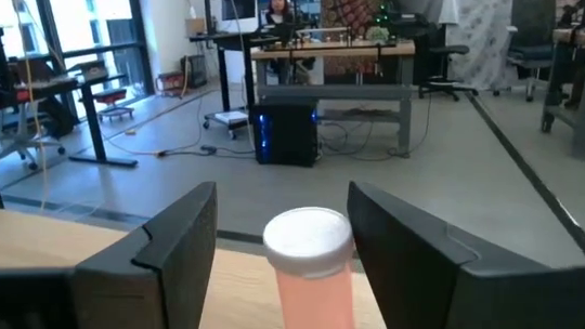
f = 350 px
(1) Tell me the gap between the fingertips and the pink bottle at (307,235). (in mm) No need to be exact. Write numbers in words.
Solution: fourteen millimetres
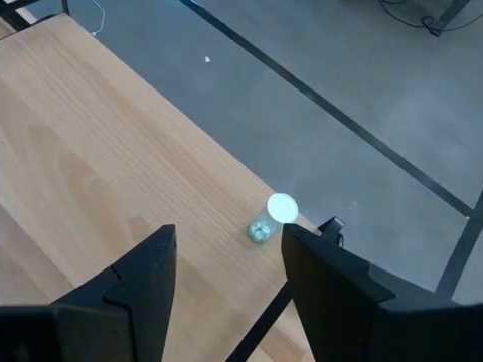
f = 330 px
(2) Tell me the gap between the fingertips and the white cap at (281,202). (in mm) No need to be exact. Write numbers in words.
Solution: one hundred fifty-nine millimetres
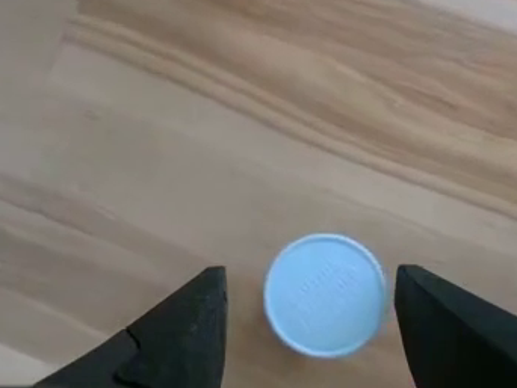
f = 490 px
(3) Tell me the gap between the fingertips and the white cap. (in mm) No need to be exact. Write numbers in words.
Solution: nine millimetres
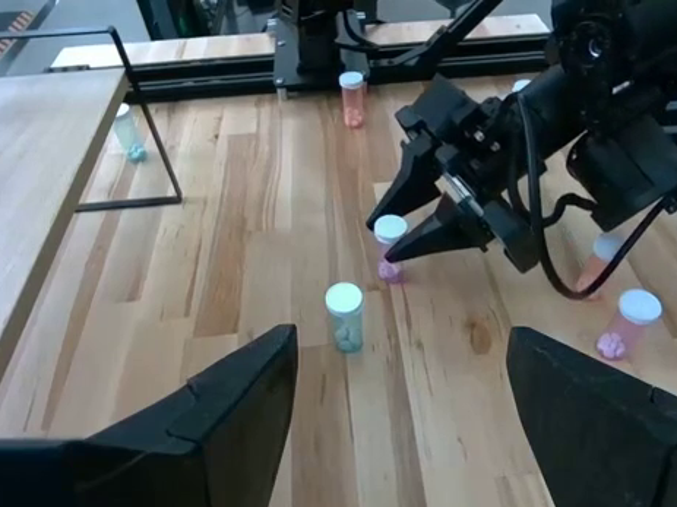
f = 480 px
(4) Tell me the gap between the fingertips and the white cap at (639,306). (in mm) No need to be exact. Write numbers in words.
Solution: two hundred seventy-nine millimetres
